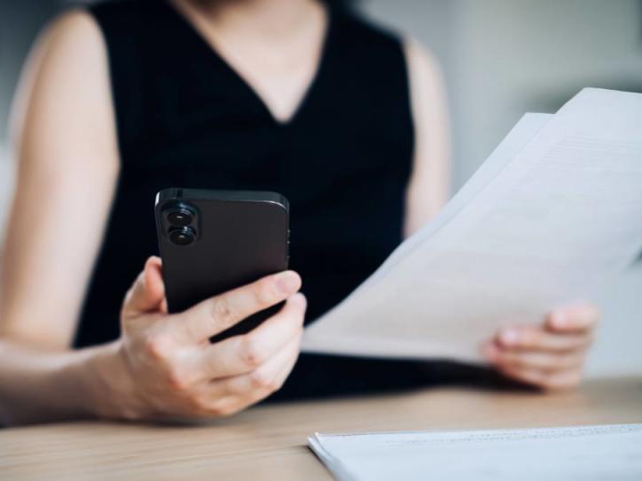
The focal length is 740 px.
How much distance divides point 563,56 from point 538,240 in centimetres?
222

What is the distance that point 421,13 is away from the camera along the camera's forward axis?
2.64 m

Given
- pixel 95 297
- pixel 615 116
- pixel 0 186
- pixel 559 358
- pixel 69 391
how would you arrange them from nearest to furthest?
pixel 615 116, pixel 69 391, pixel 559 358, pixel 95 297, pixel 0 186

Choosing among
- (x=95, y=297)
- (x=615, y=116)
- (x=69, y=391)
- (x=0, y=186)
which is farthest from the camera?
(x=0, y=186)

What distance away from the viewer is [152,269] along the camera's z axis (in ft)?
1.59

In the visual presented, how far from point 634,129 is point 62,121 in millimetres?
549

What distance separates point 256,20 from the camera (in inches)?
35.9

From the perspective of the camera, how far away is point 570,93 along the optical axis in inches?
101

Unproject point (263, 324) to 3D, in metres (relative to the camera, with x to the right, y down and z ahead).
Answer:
(-0.04, 0.06, 0.49)

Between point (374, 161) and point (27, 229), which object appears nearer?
point (27, 229)

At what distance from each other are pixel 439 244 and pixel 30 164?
0.45 meters

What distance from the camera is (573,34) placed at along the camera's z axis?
2570mm

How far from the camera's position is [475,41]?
253 cm

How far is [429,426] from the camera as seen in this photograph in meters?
0.55

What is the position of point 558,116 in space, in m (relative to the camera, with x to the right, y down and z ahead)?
(0.14, -0.08, 0.45)

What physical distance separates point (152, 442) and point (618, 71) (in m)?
2.49

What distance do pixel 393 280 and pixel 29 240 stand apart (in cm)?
38

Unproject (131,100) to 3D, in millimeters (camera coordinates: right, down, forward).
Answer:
(-210, -156, 822)

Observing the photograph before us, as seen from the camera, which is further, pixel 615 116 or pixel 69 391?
pixel 69 391

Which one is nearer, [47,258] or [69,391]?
[69,391]

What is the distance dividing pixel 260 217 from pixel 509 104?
230 cm

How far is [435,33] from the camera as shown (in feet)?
8.69

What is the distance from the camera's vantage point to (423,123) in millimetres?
1012
